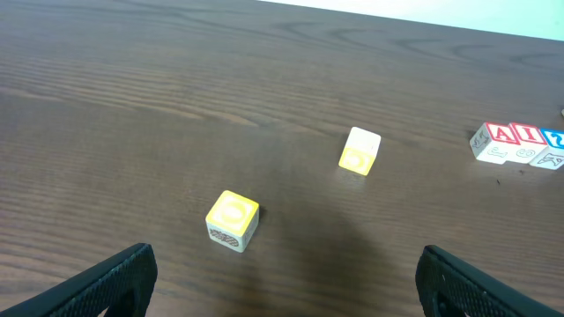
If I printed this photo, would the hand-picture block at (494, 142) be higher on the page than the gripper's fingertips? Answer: Yes
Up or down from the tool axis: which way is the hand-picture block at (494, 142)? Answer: Down
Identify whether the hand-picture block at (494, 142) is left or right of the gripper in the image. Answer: Right
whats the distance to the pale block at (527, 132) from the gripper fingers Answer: 340mm
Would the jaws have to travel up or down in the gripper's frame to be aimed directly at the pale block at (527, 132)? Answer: Down
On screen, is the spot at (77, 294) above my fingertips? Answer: No
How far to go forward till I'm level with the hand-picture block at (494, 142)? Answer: 200mm
